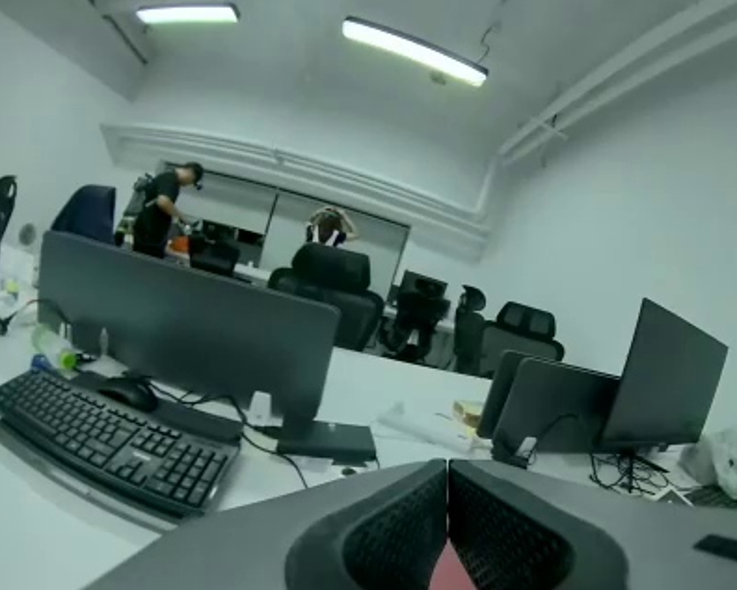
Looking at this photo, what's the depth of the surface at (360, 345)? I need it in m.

1.233 m

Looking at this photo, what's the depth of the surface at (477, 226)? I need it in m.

3.260 m

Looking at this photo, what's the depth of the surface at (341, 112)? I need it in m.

3.138 m

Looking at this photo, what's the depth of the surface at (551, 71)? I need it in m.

1.864 m

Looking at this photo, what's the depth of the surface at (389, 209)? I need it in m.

3.437 m

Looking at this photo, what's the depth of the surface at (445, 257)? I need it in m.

3.568 m

